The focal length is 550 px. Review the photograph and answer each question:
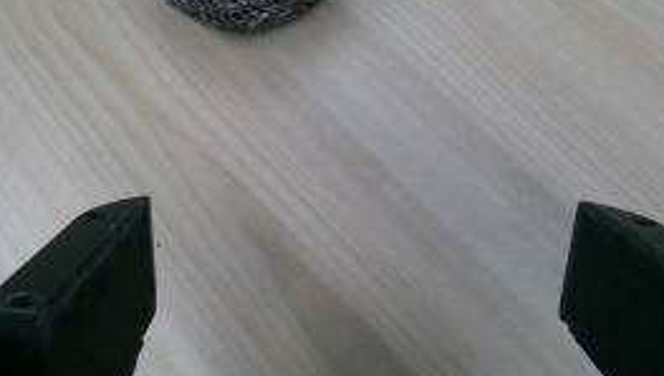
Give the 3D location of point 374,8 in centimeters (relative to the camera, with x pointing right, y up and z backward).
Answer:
(1.3, 5.5, -16.8)

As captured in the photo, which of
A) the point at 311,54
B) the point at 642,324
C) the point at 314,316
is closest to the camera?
the point at 642,324

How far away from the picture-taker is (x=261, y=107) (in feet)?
0.524

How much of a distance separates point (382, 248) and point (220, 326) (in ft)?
0.156

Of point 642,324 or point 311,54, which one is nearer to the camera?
point 642,324

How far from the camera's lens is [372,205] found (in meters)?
0.151

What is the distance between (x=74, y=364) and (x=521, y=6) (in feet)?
0.510

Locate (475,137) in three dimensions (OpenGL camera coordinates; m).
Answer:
(0.040, 0.014, -0.157)

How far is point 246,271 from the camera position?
0.147 meters

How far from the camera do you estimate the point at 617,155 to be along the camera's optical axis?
0.509 feet

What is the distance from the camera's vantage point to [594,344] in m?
0.091

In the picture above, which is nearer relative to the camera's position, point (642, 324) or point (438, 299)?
point (642, 324)

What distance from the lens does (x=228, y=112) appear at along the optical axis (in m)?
0.159

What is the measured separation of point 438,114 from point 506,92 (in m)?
0.021

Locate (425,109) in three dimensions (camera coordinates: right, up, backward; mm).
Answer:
(27, 22, -159)

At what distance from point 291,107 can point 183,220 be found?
4.5cm

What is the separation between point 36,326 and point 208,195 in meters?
0.093

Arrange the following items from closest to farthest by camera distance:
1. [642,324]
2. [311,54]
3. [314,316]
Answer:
1. [642,324]
2. [314,316]
3. [311,54]

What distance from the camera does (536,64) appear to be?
0.163 meters

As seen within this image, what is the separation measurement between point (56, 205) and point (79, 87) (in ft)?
0.122

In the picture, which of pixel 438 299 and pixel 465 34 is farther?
pixel 465 34

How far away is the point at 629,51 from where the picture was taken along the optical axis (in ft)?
0.537

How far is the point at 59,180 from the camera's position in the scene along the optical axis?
0.154 metres
